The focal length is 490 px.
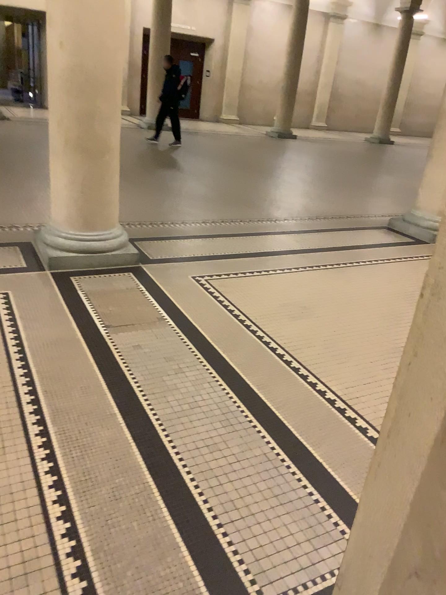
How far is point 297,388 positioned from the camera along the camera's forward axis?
2703 millimetres

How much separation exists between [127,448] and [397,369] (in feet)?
4.89

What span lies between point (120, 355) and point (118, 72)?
212 cm

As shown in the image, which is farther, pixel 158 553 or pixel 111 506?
pixel 111 506

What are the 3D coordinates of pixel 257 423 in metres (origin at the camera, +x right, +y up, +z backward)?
(0.17, -0.63, -2.38)

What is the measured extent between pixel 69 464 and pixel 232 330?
1.50 meters

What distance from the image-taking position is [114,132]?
12.3ft

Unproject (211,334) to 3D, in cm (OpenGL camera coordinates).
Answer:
(-7, -28, -315)

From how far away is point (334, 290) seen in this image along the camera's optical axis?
405 centimetres

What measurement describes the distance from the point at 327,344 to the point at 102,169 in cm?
214

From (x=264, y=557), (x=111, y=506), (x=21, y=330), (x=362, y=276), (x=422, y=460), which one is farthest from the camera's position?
(x=362, y=276)

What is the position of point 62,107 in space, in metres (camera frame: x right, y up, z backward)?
(-1.15, 1.33, -3.56)

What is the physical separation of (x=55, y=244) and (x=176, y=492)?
8.36ft

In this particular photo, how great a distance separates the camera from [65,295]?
11.3ft

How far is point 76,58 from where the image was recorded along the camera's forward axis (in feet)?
11.2

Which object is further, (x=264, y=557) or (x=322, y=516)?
(x=322, y=516)

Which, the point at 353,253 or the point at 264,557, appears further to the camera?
the point at 353,253

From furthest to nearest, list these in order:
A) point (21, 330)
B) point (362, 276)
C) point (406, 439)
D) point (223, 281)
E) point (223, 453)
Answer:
point (362, 276) → point (223, 281) → point (21, 330) → point (223, 453) → point (406, 439)

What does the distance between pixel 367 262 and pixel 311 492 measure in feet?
10.2

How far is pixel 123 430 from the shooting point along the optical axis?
2223 millimetres

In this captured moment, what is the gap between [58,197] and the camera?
3.89 m

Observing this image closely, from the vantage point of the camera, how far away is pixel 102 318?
317cm

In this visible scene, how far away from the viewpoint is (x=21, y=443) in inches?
80.9
